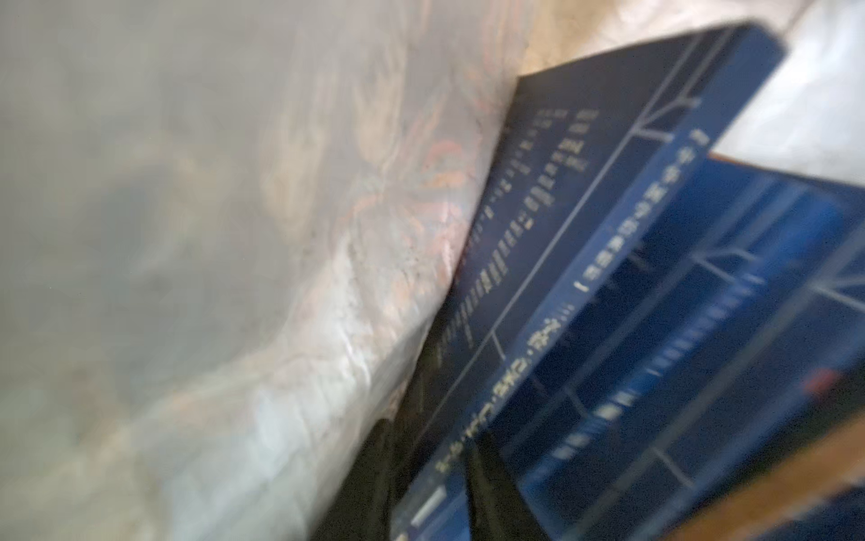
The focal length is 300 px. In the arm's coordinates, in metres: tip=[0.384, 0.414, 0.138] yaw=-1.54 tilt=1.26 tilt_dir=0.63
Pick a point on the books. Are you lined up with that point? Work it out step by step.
Books: pixel (584, 224)
Where the gripper would land, going straight down: (430, 437)
Error right in the image ≈ 0.059 m
Error up in the image ≈ 0.043 m
Image right, in the arm's axes = (cos(yaw), sin(yaw)) = (cos(-1.54), sin(-1.54)) = (0.031, -1.000)
Image up, in the arm's axes = (-sin(yaw), cos(yaw)) = (1.000, 0.031)
Move = error right × image right + error up × image up = 0.059 × (0.031, -1.000) + 0.043 × (1.000, 0.031) = (0.045, -0.058) m
New position = tip + move = (0.384, 0.414) + (0.045, -0.058) = (0.429, 0.356) m
Length of the move = √(0.045² + (-0.058)²) = 0.073 m
Lined up (within 0.02 m)? 0.073 ≥ 0.02, so no
